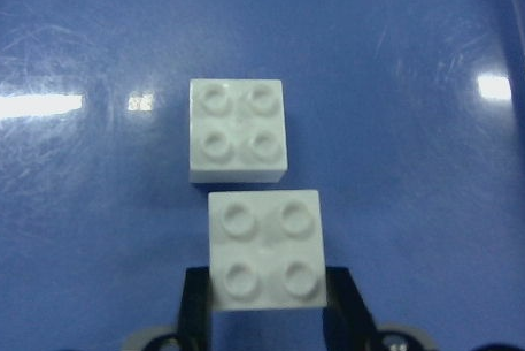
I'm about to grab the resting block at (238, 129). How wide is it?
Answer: My estimate is 1.2 inches.
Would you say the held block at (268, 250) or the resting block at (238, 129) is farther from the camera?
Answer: The resting block, by depth.
